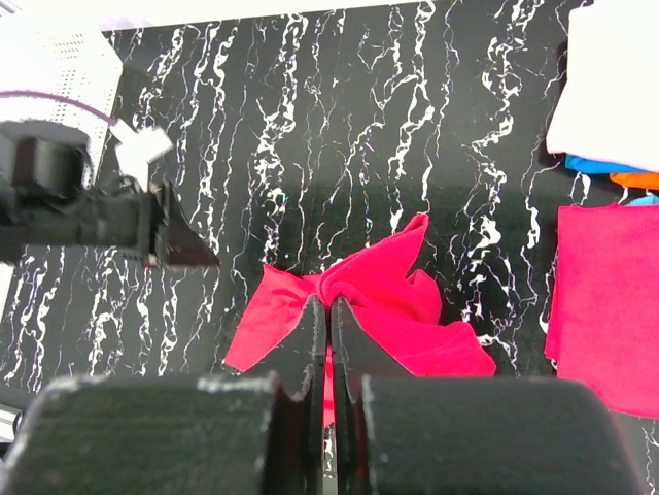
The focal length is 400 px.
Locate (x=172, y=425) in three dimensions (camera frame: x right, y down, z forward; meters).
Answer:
(-0.013, 0.014, 0.032)

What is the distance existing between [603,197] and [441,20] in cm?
34.5

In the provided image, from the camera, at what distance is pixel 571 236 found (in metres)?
0.464

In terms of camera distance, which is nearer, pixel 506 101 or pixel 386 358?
pixel 386 358

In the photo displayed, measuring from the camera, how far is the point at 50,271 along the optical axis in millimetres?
736

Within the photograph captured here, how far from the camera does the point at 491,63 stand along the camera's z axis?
56.6 centimetres

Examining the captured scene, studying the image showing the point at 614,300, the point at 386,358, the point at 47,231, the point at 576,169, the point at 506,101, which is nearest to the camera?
the point at 386,358

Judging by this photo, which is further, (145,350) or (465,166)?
(145,350)

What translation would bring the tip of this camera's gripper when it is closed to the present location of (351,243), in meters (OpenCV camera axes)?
(0.028, -0.031, 0.431)

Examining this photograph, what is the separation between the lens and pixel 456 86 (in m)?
0.575

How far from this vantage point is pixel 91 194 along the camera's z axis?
1.319 ft

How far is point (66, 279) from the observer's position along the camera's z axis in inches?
28.44

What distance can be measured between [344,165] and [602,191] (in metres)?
0.341

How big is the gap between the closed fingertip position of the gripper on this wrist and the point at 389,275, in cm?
5.3

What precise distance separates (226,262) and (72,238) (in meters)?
0.256

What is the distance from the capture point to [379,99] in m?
0.606

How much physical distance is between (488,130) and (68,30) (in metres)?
0.761

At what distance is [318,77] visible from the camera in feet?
2.109

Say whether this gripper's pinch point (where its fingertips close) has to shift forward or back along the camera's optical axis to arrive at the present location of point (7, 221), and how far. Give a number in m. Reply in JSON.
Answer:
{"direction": "forward", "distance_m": 0.193}

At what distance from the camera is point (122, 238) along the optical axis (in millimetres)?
427

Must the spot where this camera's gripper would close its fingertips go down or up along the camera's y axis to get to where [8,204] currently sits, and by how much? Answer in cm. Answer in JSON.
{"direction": "up", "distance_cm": 6.0}

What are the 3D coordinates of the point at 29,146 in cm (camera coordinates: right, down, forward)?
(-25.6, -8.8, 33.5)

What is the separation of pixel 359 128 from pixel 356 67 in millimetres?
103

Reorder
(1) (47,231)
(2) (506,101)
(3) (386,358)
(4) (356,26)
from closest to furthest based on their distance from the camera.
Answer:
(3) (386,358) → (1) (47,231) → (2) (506,101) → (4) (356,26)

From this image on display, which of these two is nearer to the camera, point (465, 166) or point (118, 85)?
point (465, 166)

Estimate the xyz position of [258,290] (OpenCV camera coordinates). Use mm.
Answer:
(-112, 57, 604)

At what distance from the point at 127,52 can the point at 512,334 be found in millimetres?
841
